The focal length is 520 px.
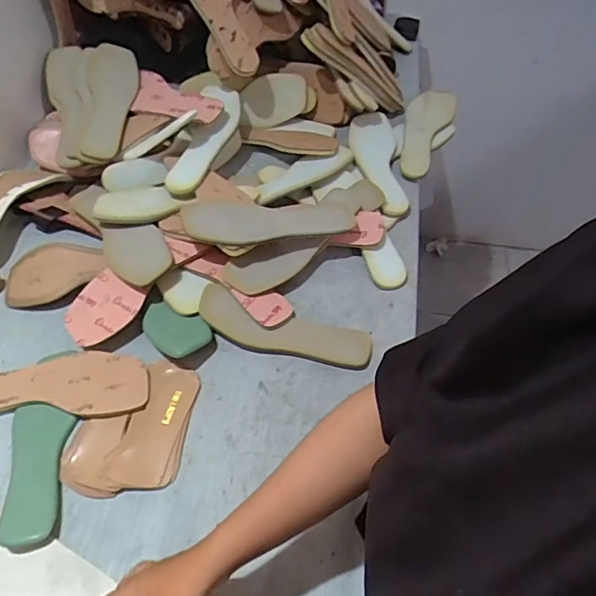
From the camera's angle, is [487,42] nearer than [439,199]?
Yes

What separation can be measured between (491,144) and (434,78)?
0.824ft

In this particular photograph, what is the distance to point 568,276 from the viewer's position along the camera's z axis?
238mm

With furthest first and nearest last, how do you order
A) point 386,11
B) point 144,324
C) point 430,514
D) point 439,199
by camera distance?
1. point 439,199
2. point 386,11
3. point 144,324
4. point 430,514

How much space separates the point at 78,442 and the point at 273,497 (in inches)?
12.83

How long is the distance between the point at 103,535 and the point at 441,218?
1.267 meters

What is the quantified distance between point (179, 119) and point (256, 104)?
0.520 feet

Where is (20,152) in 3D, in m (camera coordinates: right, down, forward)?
(-0.454, -0.238, 0.842)

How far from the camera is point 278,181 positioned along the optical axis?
840 mm

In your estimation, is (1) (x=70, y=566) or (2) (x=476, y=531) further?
(1) (x=70, y=566)

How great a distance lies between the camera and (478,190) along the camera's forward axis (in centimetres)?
139.4

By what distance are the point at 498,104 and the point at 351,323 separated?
2.079 ft

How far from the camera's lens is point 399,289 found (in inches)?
29.30

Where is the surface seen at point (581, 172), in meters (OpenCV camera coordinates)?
(0.752, -0.333, 1.368)

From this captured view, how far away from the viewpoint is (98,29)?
0.932m

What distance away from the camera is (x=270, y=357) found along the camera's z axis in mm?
695

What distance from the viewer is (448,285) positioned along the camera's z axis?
156.0 cm

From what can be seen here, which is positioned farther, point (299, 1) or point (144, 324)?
point (299, 1)

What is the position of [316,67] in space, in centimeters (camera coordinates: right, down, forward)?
(3.0, -38.4, 86.0)

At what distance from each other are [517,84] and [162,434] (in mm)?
901

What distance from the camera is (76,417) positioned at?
25.40 inches

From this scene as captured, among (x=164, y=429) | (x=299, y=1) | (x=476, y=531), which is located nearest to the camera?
(x=476, y=531)

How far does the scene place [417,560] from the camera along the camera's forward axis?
28.1 cm
